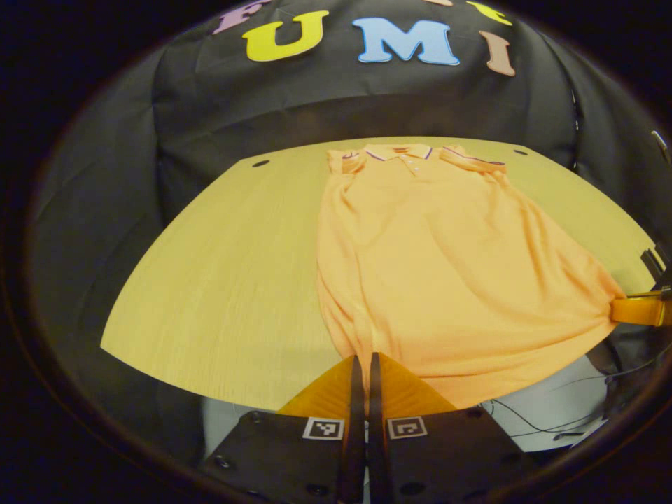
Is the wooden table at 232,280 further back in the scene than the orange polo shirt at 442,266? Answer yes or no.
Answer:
Yes.
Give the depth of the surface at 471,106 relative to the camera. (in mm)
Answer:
551
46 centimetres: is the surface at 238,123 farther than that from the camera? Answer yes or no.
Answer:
Yes.
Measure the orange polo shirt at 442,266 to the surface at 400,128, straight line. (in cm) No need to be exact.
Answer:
73
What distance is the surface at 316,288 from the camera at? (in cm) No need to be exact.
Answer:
22
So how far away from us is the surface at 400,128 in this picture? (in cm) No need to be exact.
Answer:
68
